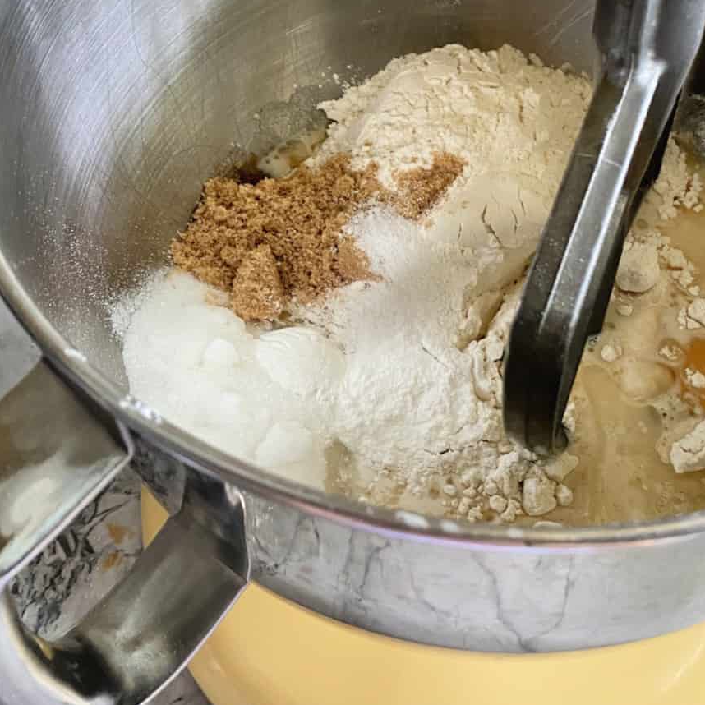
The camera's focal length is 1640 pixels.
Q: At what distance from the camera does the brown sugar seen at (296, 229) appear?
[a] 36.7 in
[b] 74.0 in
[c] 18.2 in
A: c
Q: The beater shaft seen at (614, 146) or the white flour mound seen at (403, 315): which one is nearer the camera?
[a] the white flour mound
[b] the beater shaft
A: b
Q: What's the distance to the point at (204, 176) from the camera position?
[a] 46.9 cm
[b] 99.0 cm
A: a
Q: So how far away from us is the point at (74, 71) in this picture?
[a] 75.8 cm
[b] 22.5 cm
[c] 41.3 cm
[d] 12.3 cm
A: c
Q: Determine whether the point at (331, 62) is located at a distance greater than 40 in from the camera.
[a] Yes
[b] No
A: b
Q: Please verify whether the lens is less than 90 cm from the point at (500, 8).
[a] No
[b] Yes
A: b
